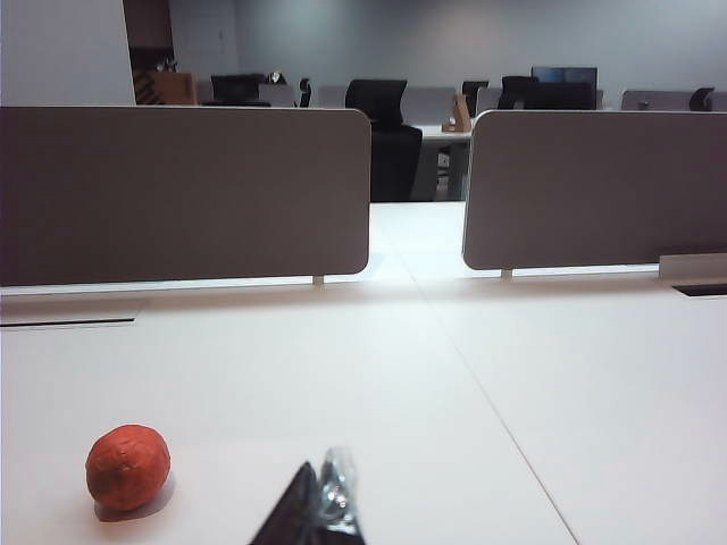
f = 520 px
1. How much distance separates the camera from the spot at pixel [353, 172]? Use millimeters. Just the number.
962
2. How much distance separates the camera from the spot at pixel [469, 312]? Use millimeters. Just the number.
940
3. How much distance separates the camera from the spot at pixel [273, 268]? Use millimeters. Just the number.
1018
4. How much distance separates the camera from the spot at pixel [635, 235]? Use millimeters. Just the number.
1096
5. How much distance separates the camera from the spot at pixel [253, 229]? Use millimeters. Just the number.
978
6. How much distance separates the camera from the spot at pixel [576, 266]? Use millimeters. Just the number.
1103
